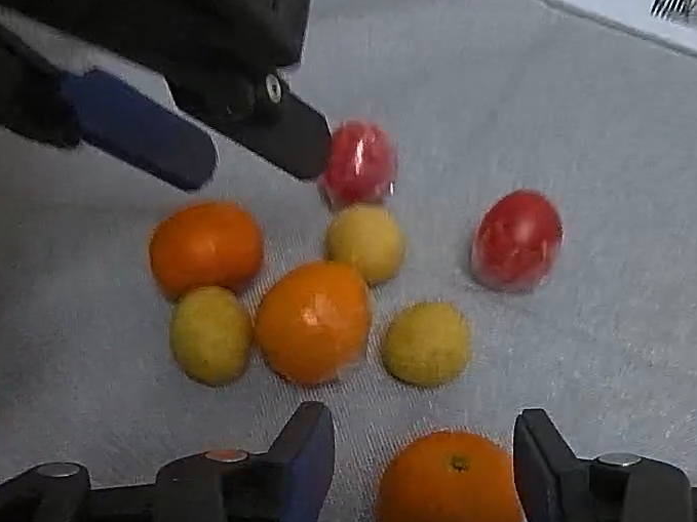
- If someone looked at this image through the back of the sheet, on which side of the yellow fruit at pixel (429, 340) would they see the bare orange at pixel (206, 243), left or right?
- right
- To drag a cursor across this photo from the yellow fruit at pixel (429, 340) to the bare orange at pixel (206, 243), which way would you move the mouse, left or right?
- left
- Measuring distance in pixels from the image's bottom edge, which of the bare orange at pixel (206, 243) or the yellow fruit at pixel (429, 340) is closer?
- the yellow fruit
